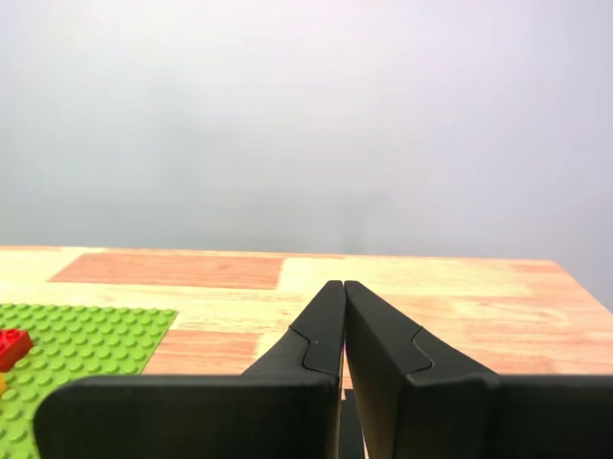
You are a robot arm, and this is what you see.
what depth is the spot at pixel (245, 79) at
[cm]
93.0 cm or so.
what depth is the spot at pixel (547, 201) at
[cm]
98.7 cm or so.
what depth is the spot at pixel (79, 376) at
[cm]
31.7 cm or so.
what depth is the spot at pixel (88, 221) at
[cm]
112.0 cm or so.
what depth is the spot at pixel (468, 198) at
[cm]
100.6 cm or so.
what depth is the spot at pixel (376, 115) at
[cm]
94.1 cm or so.
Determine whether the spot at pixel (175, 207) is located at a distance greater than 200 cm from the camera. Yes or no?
no
